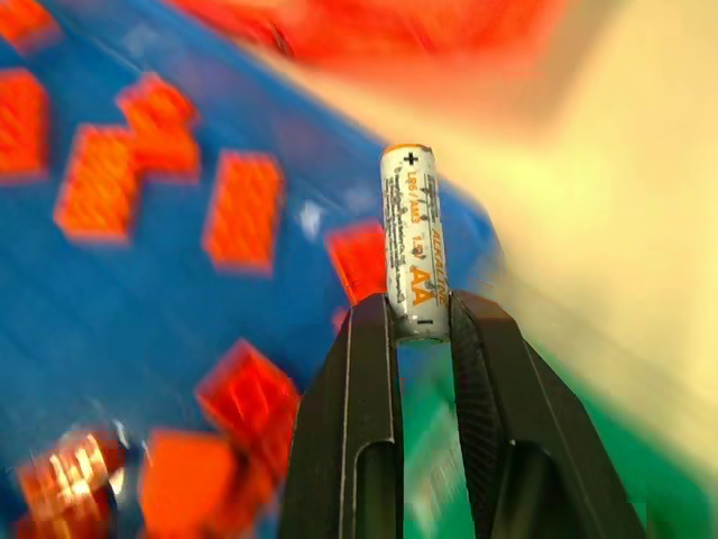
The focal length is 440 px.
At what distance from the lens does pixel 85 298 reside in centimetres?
21.0

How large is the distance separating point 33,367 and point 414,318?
192 mm

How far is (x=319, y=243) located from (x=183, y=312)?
7.5cm

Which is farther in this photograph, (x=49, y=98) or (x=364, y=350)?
(x=49, y=98)

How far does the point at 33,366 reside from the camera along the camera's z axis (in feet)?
0.648

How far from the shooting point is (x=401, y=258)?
99 mm

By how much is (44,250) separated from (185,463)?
13.1 cm

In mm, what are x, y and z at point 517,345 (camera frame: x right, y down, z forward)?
(26, 12, 71)

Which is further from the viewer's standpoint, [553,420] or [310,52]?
[310,52]

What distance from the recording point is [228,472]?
0.169 metres

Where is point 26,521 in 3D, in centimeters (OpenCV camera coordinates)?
(-12.8, 9.9, 16.9)

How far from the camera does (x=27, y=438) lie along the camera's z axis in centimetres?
18.6

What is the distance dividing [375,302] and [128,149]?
7.82 inches

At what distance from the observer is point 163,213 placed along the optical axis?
0.226 meters

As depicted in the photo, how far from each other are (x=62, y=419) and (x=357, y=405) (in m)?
0.187

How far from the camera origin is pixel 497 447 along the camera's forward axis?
0.196ft

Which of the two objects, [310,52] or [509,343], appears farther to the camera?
[310,52]

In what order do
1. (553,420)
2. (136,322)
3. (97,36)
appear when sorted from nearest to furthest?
(553,420) < (136,322) < (97,36)

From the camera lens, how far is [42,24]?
0.263 m

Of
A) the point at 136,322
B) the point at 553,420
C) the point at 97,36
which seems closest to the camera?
the point at 553,420

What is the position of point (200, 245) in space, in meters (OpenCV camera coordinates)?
(-0.078, -0.012, 0.223)

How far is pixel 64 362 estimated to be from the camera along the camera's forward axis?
200 mm

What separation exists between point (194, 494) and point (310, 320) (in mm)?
87
